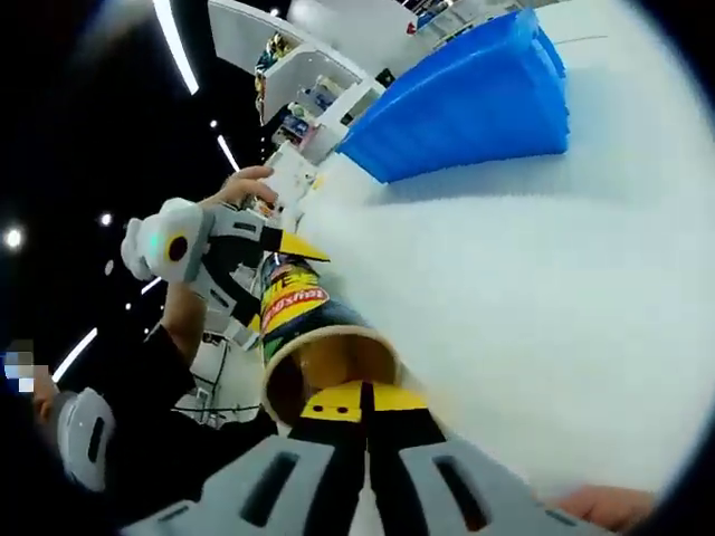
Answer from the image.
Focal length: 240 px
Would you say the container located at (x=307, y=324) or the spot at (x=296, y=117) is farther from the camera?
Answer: spot at (x=296, y=117)
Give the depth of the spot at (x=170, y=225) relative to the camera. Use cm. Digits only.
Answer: 14.1
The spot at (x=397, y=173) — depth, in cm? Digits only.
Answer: 24.4
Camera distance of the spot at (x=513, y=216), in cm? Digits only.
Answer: 11.3
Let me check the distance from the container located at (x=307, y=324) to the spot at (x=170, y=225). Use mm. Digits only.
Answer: 161
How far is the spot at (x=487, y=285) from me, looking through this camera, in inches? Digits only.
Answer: 4.3
